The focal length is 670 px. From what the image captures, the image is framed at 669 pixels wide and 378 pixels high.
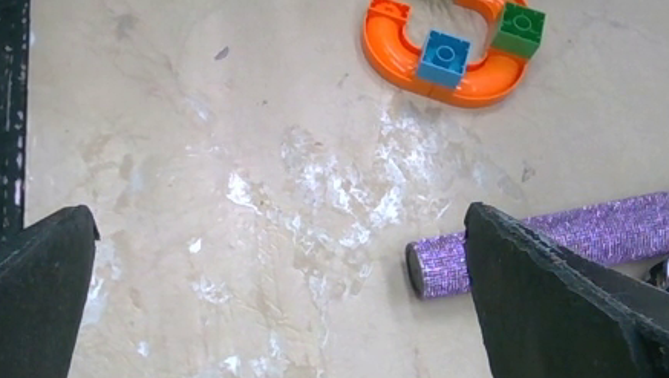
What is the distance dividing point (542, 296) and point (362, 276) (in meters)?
0.33

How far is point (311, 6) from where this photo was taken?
51.8 cm

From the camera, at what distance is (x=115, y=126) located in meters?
0.45

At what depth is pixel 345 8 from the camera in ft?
1.71

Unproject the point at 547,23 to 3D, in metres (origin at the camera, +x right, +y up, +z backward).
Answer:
(0.172, 0.135, -0.546)

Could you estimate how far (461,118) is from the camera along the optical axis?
19.56 inches

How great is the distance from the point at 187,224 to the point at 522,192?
0.23m

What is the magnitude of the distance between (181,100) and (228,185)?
2.96 inches

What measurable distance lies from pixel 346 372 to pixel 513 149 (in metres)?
0.20

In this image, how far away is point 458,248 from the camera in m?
0.42

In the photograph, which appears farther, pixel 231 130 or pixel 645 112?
pixel 645 112

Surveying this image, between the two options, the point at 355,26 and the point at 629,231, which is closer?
the point at 629,231

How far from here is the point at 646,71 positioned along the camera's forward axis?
0.54 meters

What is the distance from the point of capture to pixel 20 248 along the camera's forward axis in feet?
0.36

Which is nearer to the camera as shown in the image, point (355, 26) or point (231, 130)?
point (231, 130)

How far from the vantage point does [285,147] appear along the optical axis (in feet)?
1.53

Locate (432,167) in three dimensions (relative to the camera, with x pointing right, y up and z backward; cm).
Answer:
(6.8, 1.6, -47.6)

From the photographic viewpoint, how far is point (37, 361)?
11.4 cm

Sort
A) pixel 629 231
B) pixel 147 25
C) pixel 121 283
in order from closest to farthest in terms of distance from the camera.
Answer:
pixel 121 283
pixel 629 231
pixel 147 25

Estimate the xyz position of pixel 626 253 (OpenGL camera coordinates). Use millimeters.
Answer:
(183, -40, -437)

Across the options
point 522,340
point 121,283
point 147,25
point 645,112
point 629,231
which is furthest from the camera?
point 645,112

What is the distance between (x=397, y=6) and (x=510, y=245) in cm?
41.7

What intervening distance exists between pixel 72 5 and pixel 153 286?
231 millimetres
